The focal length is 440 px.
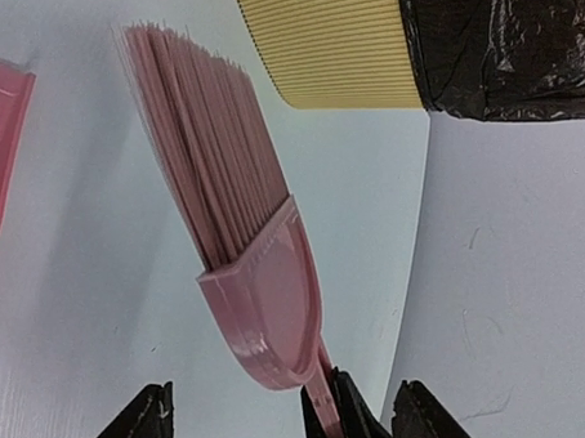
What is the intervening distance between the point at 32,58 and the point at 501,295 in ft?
2.59

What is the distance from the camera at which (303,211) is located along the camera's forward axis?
48.8 centimetres

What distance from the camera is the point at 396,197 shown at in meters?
0.73

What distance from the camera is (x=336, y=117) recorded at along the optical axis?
54.5 centimetres

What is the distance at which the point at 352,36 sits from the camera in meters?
0.34

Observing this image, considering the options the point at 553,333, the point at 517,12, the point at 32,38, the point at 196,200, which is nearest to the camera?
the point at 196,200

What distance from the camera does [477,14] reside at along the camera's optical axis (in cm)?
26.7

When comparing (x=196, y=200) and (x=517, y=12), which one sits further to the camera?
(x=517, y=12)

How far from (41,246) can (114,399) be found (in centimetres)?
12.8

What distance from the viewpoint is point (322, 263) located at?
1.745ft

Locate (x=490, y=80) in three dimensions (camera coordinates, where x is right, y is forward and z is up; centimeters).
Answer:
(15.3, 30.3, 10.4)

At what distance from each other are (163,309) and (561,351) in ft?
2.23

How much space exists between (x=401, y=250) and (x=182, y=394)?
1.671 ft

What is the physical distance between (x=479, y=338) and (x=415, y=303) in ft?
0.47

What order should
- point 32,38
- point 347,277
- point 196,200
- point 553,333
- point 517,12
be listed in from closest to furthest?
point 196,200, point 32,38, point 517,12, point 347,277, point 553,333

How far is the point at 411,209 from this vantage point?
0.80m

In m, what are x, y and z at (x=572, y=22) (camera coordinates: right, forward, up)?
(0.189, 0.231, 0.127)

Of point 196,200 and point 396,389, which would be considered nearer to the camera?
point 196,200

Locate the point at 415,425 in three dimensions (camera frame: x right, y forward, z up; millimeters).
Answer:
(25, 81, -43)

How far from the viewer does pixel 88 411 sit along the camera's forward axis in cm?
27.1

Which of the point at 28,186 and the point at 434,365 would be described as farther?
the point at 434,365

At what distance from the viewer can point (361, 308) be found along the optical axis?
25.06 inches

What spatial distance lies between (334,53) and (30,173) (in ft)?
0.87
